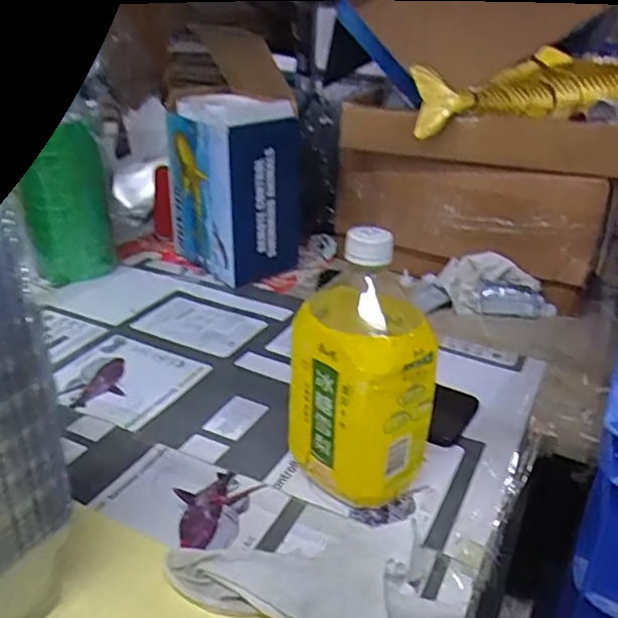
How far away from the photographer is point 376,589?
0.37 metres

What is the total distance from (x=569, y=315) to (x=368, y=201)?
0.29m

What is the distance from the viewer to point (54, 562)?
1.257 ft

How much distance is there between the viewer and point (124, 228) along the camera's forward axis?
1.01 metres

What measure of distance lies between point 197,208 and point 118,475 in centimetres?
41.7

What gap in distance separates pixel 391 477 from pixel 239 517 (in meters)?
0.12

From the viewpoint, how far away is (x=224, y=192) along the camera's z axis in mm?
752

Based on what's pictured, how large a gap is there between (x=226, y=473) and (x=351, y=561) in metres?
0.14

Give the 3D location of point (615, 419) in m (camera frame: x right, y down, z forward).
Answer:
(0.207, 0.074, 0.417)

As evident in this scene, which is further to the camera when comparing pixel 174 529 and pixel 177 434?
pixel 177 434

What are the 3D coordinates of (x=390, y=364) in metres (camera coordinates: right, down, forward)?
(0.053, 0.037, 0.407)

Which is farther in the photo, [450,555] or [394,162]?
[394,162]

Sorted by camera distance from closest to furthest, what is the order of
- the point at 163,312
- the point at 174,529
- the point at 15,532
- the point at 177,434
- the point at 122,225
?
1. the point at 15,532
2. the point at 174,529
3. the point at 177,434
4. the point at 163,312
5. the point at 122,225

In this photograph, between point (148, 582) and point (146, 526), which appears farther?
point (146, 526)

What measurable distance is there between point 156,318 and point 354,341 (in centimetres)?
37.8

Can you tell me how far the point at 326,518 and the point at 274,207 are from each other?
0.45 m

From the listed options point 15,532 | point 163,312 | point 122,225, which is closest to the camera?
point 15,532

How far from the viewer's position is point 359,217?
86.1 cm

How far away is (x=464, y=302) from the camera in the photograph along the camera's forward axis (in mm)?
770

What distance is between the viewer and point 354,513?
0.46 metres

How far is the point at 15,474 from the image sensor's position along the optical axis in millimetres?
325

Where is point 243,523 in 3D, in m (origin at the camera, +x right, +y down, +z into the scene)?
(-0.048, 0.156, 0.448)

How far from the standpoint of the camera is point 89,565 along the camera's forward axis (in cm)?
41.2
